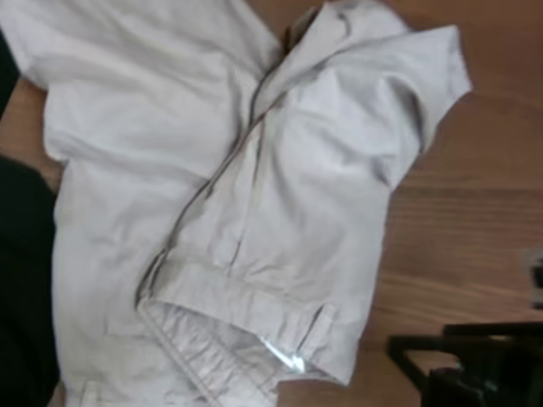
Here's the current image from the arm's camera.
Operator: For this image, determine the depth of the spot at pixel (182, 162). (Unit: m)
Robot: Roughly 0.479 m.
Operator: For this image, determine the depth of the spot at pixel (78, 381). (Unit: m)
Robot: Roughly 0.414 m.
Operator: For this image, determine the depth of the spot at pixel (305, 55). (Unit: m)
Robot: Roughly 0.462 m.
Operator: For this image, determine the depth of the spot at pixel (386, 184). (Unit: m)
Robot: Roughly 0.494 m.
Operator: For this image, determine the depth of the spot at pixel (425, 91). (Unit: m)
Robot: Roughly 0.503 m.
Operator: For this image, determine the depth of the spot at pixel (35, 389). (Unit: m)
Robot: Roughly 0.404 m.
